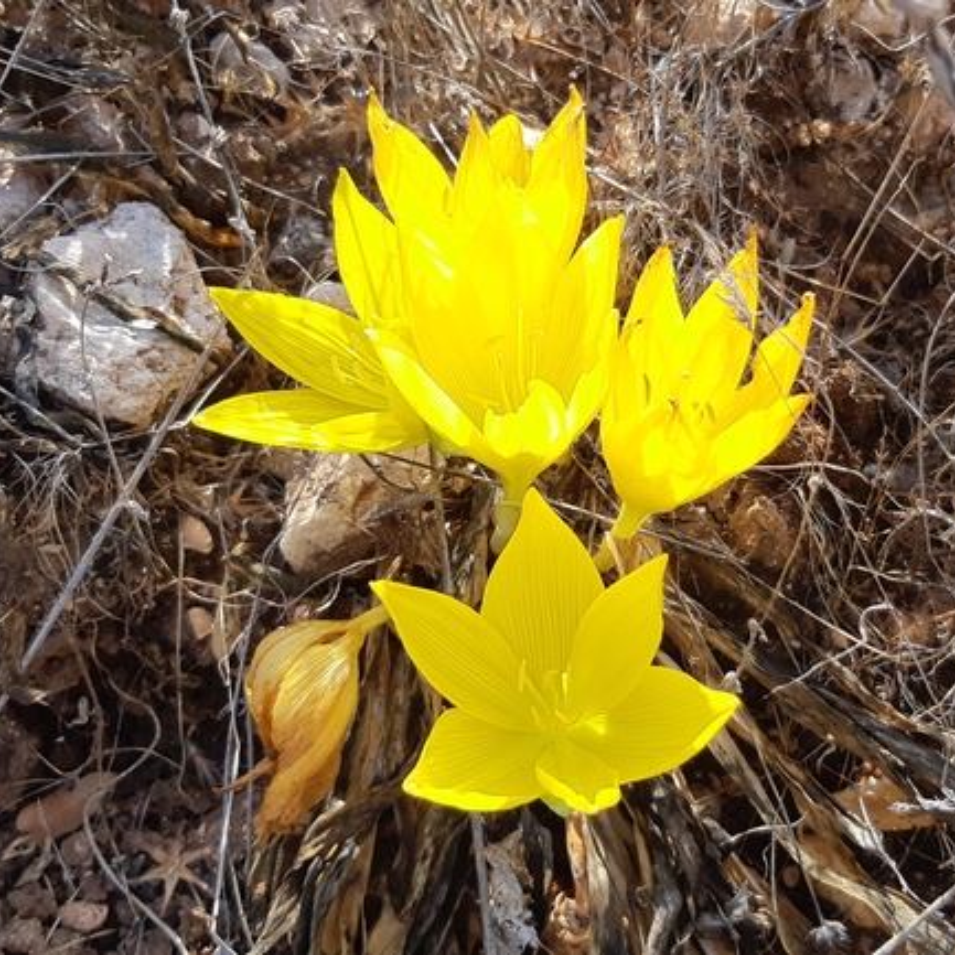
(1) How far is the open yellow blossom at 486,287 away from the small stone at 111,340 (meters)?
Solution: 0.114
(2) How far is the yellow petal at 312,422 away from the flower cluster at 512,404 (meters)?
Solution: 0.040
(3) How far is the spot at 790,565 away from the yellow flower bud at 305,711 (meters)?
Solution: 0.118
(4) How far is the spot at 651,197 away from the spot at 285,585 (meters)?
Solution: 0.126
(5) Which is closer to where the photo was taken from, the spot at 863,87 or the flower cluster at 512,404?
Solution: flower cluster at 512,404
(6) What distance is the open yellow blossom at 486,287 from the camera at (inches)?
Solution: 12.4
